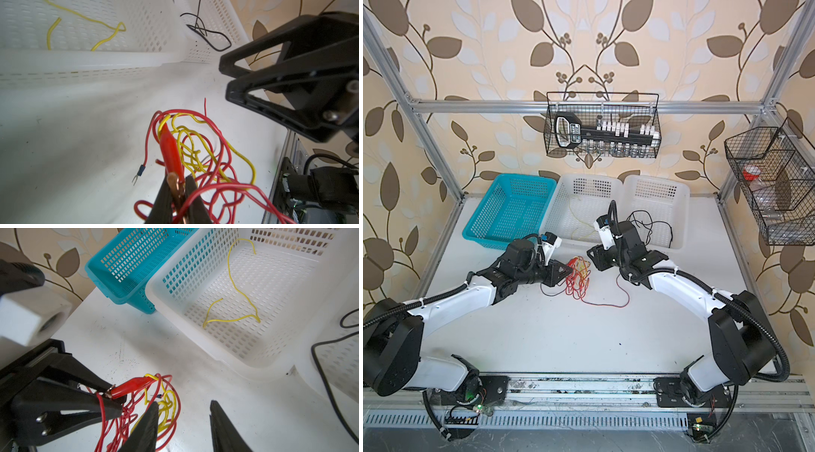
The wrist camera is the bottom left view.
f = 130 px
Shift needed to aim at the white basket at [180, 276], excluding any forward motion? No need to be exact.
Answer:
Go 4 mm to the left and 73 mm up.
Determine the axial distance between the fingertips and the white basket at [180, 276]. No need to be exact.
Answer:
About 251 mm along the axis.
